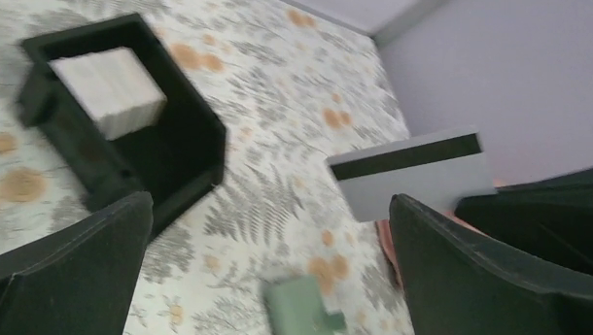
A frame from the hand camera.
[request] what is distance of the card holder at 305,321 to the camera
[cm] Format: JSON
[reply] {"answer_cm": 44.9}
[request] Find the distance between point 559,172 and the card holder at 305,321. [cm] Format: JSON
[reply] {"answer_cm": 53.2}
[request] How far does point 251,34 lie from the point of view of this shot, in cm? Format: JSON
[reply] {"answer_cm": 61.8}
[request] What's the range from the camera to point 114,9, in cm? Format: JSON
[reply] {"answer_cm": 45.7}
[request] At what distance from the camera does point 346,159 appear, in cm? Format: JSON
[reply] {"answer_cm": 24.8}
